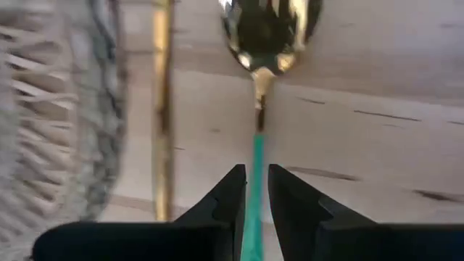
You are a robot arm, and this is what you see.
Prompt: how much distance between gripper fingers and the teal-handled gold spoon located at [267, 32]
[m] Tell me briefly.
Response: Close to 0.065 meters.

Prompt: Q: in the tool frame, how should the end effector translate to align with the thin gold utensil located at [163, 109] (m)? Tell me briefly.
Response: 0.049 meters left and 0.022 meters up in the gripper frame.

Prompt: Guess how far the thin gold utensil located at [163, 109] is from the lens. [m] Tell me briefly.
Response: Looks like 0.130 meters.

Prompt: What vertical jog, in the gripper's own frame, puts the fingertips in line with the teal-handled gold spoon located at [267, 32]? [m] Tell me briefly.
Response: It's 0.061 meters up.

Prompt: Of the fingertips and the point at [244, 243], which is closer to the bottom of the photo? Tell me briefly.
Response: The point at [244, 243] is closer to the bottom edge than the fingertips.

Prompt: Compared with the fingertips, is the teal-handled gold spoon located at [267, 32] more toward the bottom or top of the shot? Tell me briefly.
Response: The teal-handled gold spoon located at [267, 32] is closer to the top edge than the fingertips.

